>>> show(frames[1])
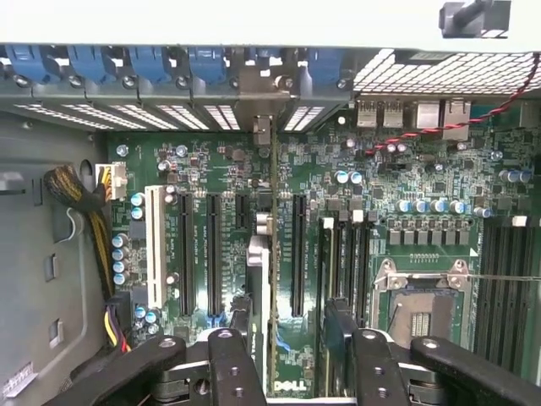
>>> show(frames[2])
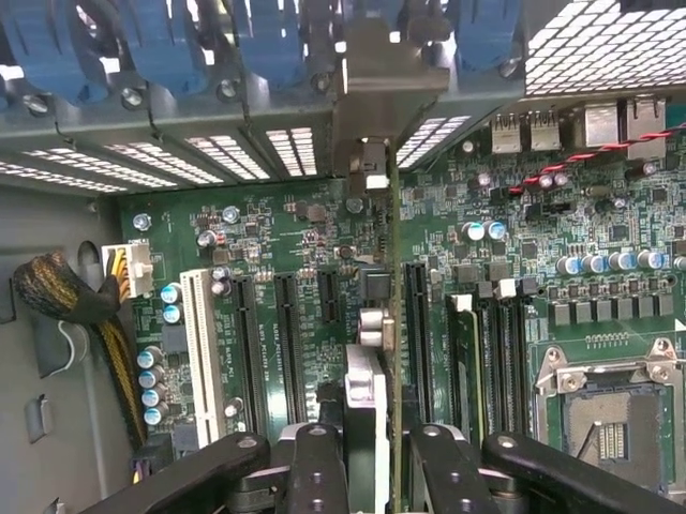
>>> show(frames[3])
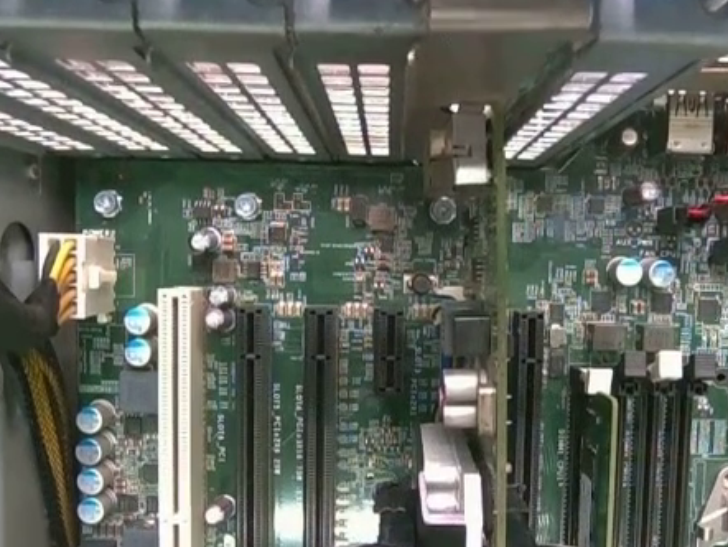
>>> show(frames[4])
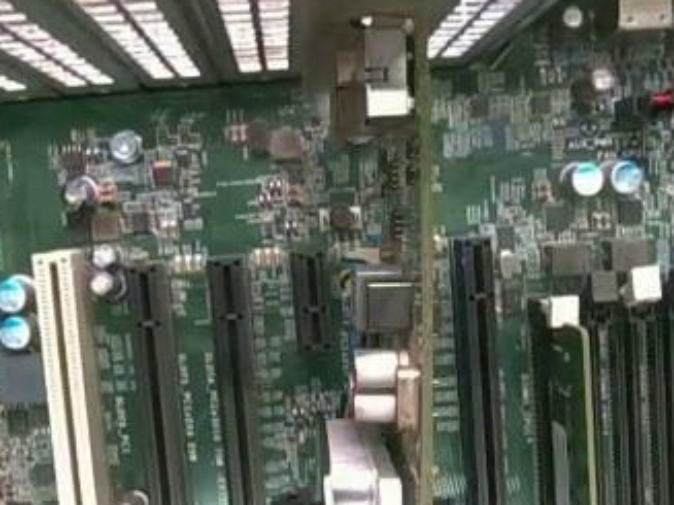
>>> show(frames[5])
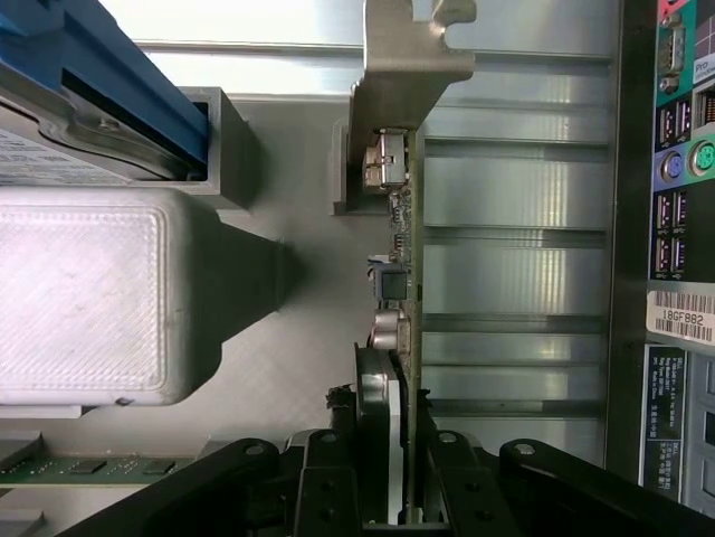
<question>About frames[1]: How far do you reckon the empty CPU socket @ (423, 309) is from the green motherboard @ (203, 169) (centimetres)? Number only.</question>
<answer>19.5</answer>
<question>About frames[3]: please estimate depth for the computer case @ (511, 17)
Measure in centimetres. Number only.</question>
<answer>8.5</answer>
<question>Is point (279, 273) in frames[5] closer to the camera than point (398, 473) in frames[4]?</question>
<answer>No.</answer>
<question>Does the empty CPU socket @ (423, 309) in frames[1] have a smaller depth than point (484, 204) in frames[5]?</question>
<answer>No.</answer>
